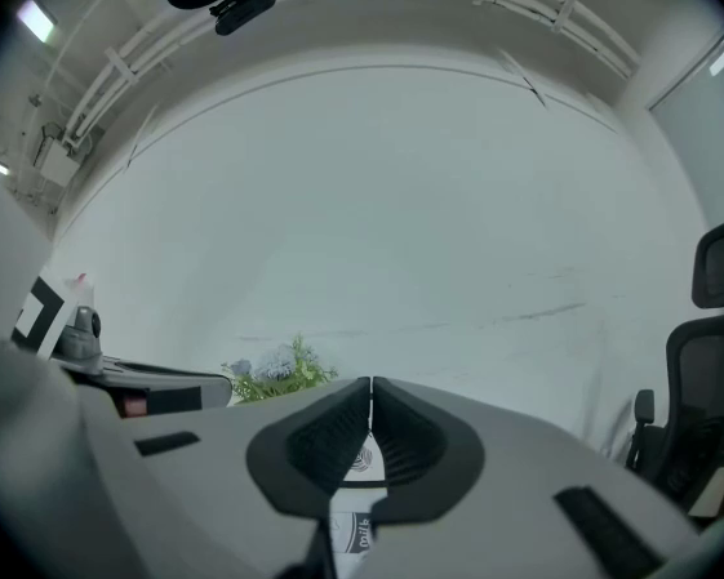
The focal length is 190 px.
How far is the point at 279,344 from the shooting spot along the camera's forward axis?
474 mm

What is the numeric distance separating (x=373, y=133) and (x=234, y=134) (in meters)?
0.587

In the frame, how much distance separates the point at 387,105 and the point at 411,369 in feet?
2.904

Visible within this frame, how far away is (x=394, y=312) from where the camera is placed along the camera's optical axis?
1.517ft

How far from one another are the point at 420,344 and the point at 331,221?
1.289 ft

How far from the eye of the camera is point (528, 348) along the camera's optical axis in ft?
1.370

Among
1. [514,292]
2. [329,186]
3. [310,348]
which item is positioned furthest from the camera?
[329,186]

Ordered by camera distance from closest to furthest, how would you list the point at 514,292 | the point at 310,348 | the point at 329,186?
the point at 310,348 < the point at 514,292 < the point at 329,186

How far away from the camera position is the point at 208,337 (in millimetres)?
493

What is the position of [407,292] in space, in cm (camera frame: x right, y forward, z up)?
(11.0, 46.6, -0.7)

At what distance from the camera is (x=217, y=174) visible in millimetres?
569

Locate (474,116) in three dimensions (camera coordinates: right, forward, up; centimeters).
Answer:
(42.3, 52.1, 65.8)

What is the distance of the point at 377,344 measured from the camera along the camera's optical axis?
17.96 inches

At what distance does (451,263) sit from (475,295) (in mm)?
104

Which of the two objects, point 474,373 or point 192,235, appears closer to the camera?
point 474,373

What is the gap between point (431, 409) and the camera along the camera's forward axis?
0.071 meters

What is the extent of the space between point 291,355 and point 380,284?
0.843 ft

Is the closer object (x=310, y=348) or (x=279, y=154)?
(x=310, y=348)

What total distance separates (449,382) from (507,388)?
0.174m

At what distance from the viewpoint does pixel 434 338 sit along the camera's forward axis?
0.447m

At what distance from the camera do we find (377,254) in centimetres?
48.4

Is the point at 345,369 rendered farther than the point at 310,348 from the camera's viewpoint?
Yes

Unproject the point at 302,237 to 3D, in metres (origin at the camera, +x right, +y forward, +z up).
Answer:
(-0.161, 0.506, 0.139)
